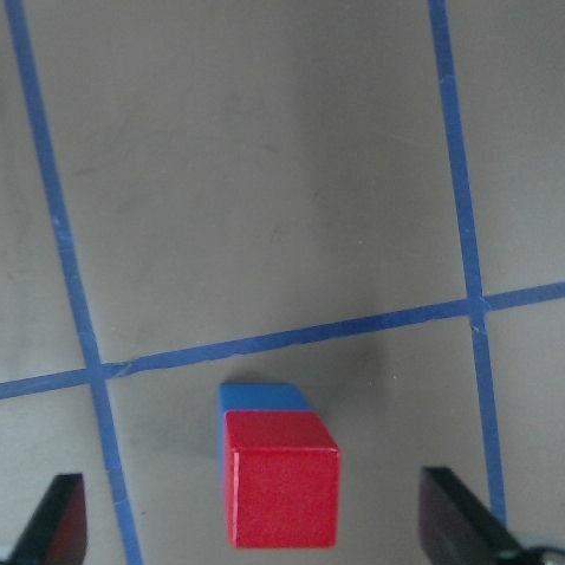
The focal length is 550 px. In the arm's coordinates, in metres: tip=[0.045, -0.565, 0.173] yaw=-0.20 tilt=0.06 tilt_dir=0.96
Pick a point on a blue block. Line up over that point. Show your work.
Blue block: at (235, 396)
Spot straight below the gripper: (221, 362)
Gap right in the picture ≈ 0.006 m
Gap up in the picture ≈ -0.016 m
Picture right, in the arm's axes = (cos(yaw), sin(yaw)) = (cos(-0.20), sin(-0.20)) = (0.980, -0.199)
Picture up, in the arm's axes = (-sin(yaw), cos(yaw)) = (0.199, 0.980)
Move = gap right · picture right + gap up · picture up = 0.006 · (0.980, -0.199) + (-0.016) · (0.199, 0.980) = (0.003, -0.017) m
Goal = tip + move = (0.045, -0.565) + (0.003, -0.017) = (0.048, -0.582) m
Distance to move = √(0.003² + (-0.017)²) = 0.017 m
Already lined up (within 0.02 m)? 0.017 < 0.02, so yes
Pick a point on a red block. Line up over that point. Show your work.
Red block: at (283, 454)
Spot straight below the gripper: (221, 362)
Gap right in the picture ≈ 0.022 m
Gap up in the picture ≈ -0.022 m
Picture right, in the arm's axes = (cos(yaw), sin(yaw)) = (cos(-0.20), sin(-0.20)) = (0.980, -0.199)
Picture up, in the arm's axes = (-sin(yaw), cos(yaw)) = (0.199, 0.980)
Move = gap right · picture right + gap up · picture up = 0.022 · (0.980, -0.199) + (-0.022) · (0.199, 0.980) = (0.017, -0.026) m
Goal = tip + move = (0.045, -0.565) + (0.017, -0.026) = (0.062, -0.591) m
Distance to move = √(0.017² + (-0.026)²) = 0.031 m
Already lined up (within 0.02 m)? 0.031 ≥ 0.02, so no
